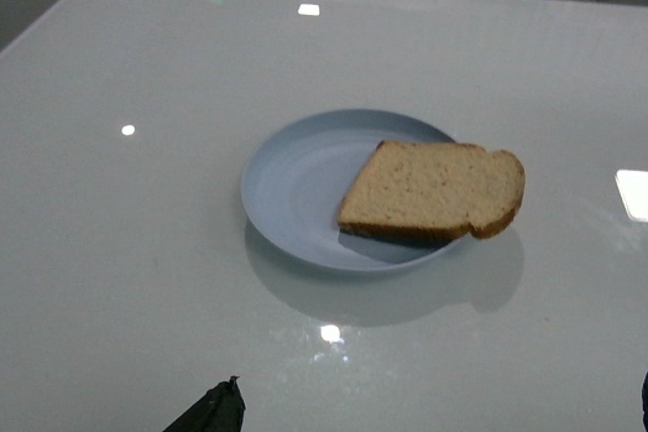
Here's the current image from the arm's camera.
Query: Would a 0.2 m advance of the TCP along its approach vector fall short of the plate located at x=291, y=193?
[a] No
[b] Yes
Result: [b]
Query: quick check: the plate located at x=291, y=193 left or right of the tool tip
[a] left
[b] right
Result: [a]
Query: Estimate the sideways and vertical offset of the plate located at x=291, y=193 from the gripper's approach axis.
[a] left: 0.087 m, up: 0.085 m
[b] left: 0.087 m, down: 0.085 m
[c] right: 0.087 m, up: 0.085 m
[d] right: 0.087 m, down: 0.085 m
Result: [b]
